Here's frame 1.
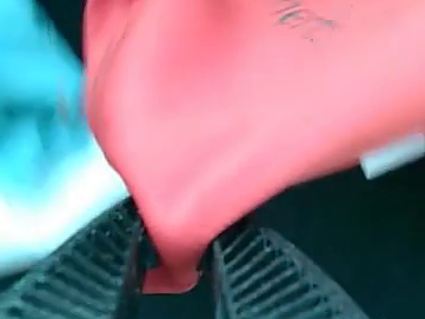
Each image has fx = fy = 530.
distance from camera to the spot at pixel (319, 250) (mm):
280
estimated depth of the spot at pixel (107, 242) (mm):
112
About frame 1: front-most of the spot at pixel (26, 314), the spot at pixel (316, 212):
spot at pixel (26, 314)
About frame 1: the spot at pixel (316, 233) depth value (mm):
280
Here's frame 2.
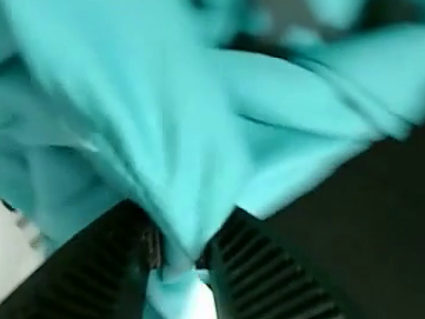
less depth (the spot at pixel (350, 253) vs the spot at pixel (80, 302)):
spot at pixel (80, 302)
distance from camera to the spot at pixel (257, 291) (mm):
99
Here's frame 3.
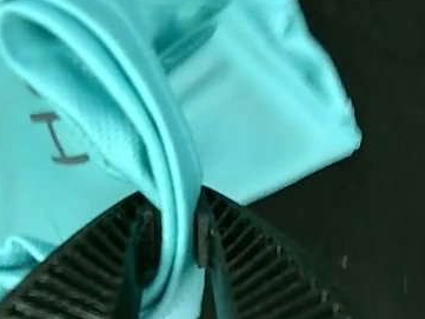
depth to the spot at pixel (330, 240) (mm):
233
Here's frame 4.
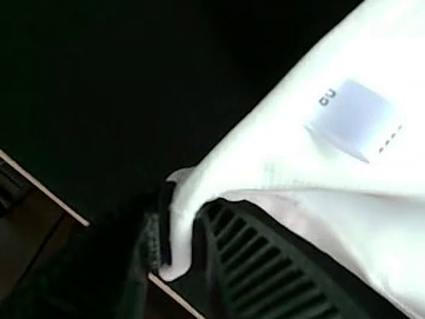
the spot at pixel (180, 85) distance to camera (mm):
202
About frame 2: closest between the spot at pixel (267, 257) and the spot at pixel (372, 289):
spot at pixel (267, 257)
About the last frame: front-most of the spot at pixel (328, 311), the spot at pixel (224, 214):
spot at pixel (328, 311)
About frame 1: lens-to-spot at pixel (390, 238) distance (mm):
268
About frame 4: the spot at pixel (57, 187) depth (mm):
230
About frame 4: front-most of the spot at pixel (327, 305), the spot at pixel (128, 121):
spot at pixel (327, 305)
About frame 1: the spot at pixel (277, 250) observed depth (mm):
109
